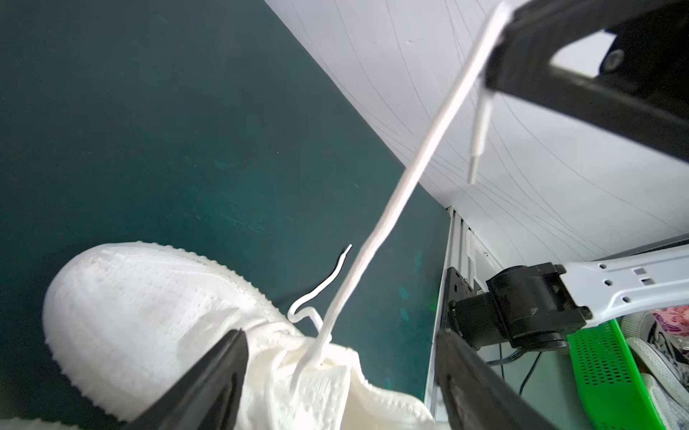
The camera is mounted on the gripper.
how much further forward from the fingertips to the shoe located at (x=142, y=305)
Use m. Roughly is fine. Tell me briefly. 0.04 m forward.
Checking alignment with the shoe located at (x=142, y=305): does the arm go left or right? Tell me briefly. Left.
